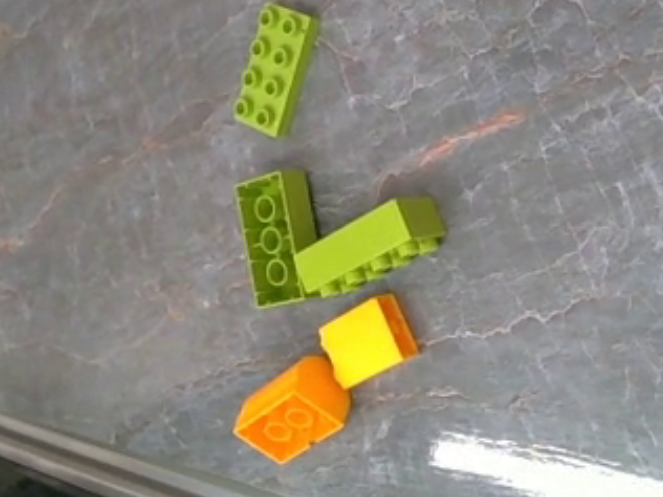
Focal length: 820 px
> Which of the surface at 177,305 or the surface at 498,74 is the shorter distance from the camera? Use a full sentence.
Looking at the surface at 177,305 and the surface at 498,74, the camera sits closer to the surface at 498,74.
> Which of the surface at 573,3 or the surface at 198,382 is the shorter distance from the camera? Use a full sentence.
Looking at the surface at 573,3 and the surface at 198,382, the camera sits closer to the surface at 573,3.
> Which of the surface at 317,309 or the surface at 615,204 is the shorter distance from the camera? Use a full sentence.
Looking at the surface at 317,309 and the surface at 615,204, the camera sits closer to the surface at 615,204.
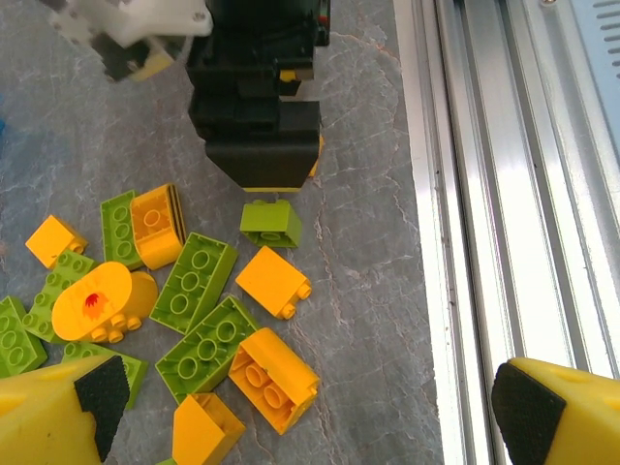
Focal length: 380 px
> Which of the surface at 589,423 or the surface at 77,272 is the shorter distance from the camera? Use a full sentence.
Looking at the surface at 589,423 and the surface at 77,272, the camera sits closer to the surface at 589,423.
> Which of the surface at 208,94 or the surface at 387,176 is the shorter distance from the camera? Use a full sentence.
Looking at the surface at 208,94 and the surface at 387,176, the camera sits closer to the surface at 208,94.
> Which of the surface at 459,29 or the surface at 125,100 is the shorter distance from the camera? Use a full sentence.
Looking at the surface at 459,29 and the surface at 125,100, the camera sits closer to the surface at 459,29.
